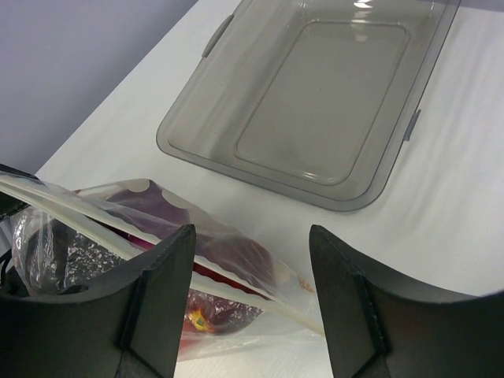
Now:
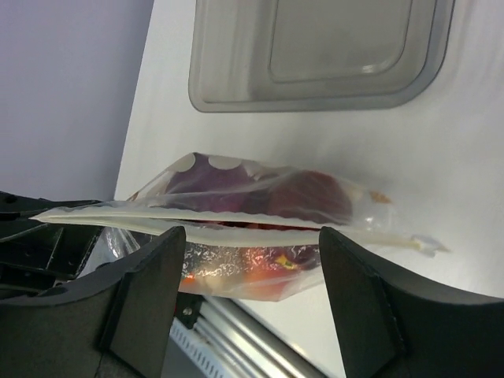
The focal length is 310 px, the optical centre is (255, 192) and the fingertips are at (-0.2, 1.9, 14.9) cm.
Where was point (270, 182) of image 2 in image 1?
[215, 233]
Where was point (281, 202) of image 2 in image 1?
[223, 254]
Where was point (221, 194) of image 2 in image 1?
[170, 225]
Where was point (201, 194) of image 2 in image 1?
[151, 218]
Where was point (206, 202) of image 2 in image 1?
[153, 226]
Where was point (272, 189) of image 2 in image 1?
[217, 240]
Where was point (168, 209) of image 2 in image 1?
[114, 217]
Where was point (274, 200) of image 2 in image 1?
[217, 250]
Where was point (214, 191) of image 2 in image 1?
[164, 220]
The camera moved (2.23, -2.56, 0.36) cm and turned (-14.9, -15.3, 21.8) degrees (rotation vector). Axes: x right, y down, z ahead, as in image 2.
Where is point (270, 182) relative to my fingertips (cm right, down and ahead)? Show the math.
In image 1: (215, 233)
Lens distortion: small
Corrected for the turn = (215, 233) rotated by (14.9, 15.3, -21.8) degrees = (300, 150)
Disparity in y = 150 - 182 = -32 px
Pixels from centre = 150 - 192 = -42 px
Depth = (focal length · move down - pixels from centre · move ahead) / disparity = (310 · (-2.56) - (-42) · 0.36) / (-32) = (-793.6 - (-15.12)) / (-32) = -778.48 / (-32) = 24.3 cm
Right of the camera = (x - centre x) · depth / focal length = (270 - 255) · 24.3 / 310 = 1.2 cm
Down from the camera = (y - centre y) · depth / focal length = (182 - 192) · 24.3 / 310 = -0.8 cm
Offset = (right, down, depth) - fingertips = (1.2, -0.8, 24.3) - (-0.2, 1.9, 14.9) = (1.4, -2.7, 9.4) cm
Between the fingers? no
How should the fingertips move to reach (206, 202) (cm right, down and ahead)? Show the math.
In image 1: (153, 226)
Lens distortion: small
Corrected for the turn = (153, 226) rotated by (14.9, 15.3, -21.8) degrees = (242, 165)
Disparity in y = 165 - 202 = -37 px
Pixels from centre = 165 - 192 = -27 px
Depth = (focal length · move down - pixels from centre · move ahead) / disparity = (310 · (-2.56) - (-27) · 0.36) / (-37) = (-793.6 - (-9.72)) / (-37) = -783.88 / (-37) = 21.2 cm
Right of the camera = (x - centre x) · depth / focal length = (206 - 255) · 21.2 / 310 = -3.4 cm
Down from the camera = (y - centre y) · depth / focal length = (202 - 192) · 21.2 / 310 = 0.7 cm
Offset = (right, down, depth) - fingertips = (-3.4, 0.7, 21.2) - (-0.2, 1.9, 14.9) = (-3.2, -1.2, 6.3) cm
Between the fingers? no
